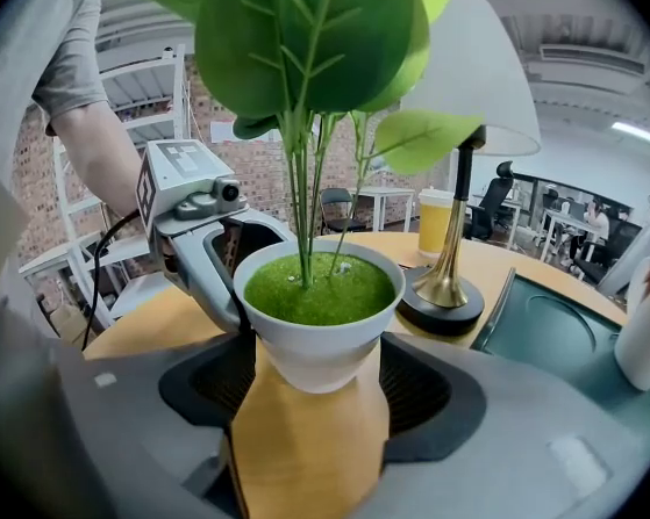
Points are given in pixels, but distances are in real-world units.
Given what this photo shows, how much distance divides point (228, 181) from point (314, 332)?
16.6 centimetres

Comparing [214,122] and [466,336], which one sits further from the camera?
[214,122]

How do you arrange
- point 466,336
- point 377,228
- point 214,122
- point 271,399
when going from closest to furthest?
point 271,399 → point 466,336 → point 214,122 → point 377,228

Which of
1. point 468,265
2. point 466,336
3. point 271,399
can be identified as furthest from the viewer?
point 468,265

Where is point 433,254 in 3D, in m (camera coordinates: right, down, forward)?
(0.244, -0.008, 0.364)

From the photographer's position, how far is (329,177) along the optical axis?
219.5 cm

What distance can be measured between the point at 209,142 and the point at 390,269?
2.03 m

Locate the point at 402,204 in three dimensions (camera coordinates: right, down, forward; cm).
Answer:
(152.8, -105.4, 319.1)

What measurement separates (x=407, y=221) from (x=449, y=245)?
8.529 feet

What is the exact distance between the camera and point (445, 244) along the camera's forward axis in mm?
194

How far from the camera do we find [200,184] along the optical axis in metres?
0.14

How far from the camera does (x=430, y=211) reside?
0.33 metres

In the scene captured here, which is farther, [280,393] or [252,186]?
[252,186]

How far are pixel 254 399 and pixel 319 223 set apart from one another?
231.3 centimetres

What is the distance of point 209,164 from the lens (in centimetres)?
15.9

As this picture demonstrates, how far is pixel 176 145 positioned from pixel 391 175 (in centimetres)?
324.9

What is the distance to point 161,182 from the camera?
10.6 centimetres

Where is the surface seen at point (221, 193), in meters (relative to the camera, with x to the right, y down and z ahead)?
(-0.107, -0.067, 0.158)

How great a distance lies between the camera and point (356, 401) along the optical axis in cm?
12.9

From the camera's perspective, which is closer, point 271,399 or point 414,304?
point 271,399

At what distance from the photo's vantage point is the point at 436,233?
0.34 m

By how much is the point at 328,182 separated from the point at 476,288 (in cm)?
227.7

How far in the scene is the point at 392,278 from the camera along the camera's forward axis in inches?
4.45
